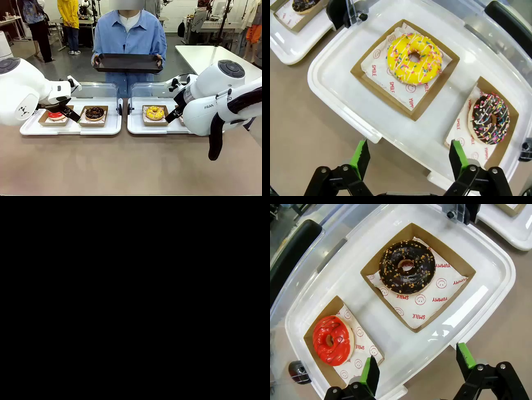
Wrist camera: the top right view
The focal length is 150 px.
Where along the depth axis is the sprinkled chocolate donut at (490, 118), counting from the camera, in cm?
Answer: roughly 23 centimeters
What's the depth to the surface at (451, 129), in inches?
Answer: roughly 9 inches
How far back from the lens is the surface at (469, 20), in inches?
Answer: roughly 11 inches
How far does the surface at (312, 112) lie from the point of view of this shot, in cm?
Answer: roughly 24 centimeters
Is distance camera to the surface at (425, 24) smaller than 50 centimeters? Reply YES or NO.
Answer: YES
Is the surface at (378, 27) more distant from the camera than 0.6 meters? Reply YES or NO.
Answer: NO
